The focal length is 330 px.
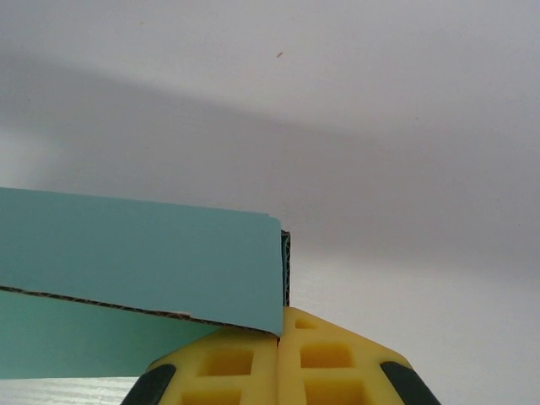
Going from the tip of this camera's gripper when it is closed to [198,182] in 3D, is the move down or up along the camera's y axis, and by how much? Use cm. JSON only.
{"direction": "up", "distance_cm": 4.7}

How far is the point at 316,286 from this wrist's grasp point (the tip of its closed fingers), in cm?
10.6

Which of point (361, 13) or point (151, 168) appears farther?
point (361, 13)

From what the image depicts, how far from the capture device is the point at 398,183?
0.689 feet

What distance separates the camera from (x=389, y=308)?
0.649 feet

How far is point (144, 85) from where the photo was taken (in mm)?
201

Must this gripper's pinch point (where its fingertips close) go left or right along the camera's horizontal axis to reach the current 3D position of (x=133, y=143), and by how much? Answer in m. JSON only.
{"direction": "left", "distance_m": 0.083}

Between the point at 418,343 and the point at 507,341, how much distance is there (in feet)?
0.19

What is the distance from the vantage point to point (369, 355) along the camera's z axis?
0.07m

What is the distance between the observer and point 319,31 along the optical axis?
22.0 cm

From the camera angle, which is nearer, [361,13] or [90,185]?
[90,185]

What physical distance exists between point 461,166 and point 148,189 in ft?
0.66

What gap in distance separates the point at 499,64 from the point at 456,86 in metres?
0.04

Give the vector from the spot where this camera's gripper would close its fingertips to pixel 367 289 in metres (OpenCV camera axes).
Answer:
(0.057, 0.017, 0.104)

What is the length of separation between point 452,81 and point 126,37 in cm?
21.8

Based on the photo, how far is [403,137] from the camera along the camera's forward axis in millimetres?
215

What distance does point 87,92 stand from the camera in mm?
197

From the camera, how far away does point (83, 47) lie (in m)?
0.20

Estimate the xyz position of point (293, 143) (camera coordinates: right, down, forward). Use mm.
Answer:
(13, -36, 206)

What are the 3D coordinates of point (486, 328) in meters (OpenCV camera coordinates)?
(0.133, 0.079, 0.203)

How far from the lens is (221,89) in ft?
0.68

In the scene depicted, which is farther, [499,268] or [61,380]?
[499,268]

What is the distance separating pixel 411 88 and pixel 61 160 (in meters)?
0.23

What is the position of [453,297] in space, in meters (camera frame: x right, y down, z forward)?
(0.113, 0.059, 0.203)

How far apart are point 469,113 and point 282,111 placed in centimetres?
12.9
